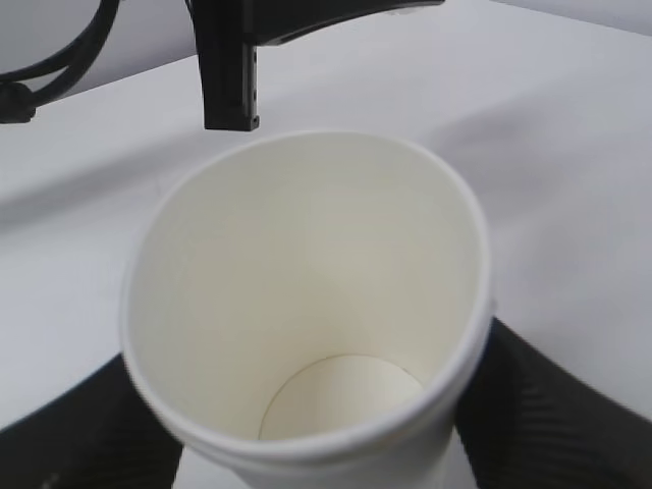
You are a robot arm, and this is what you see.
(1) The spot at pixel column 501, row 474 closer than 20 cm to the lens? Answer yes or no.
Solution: yes
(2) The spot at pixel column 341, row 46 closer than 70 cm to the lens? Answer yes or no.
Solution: yes
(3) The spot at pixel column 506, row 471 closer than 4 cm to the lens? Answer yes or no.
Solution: no
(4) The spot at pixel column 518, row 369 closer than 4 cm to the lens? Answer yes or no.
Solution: no
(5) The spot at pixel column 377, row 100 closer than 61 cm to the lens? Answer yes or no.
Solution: yes
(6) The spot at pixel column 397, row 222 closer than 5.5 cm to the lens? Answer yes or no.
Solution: no
